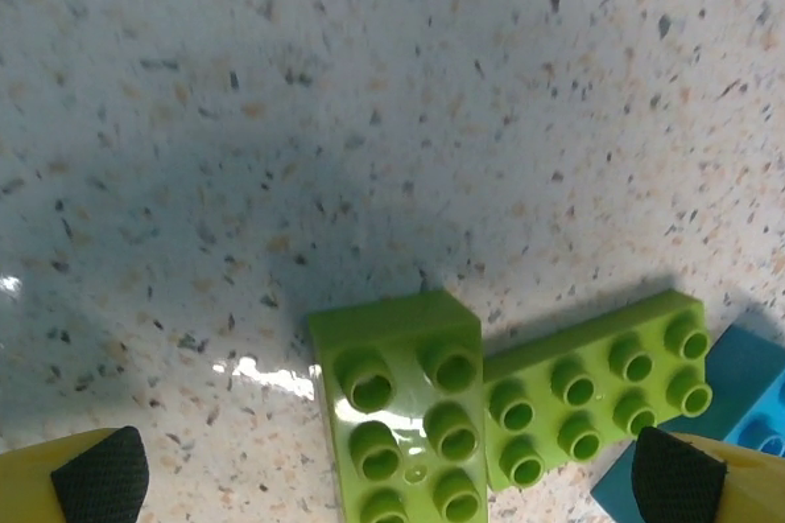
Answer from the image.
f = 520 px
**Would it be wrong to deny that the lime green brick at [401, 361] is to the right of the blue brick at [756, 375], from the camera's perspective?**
no

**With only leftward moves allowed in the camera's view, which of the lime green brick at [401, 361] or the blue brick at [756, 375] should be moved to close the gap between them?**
the blue brick

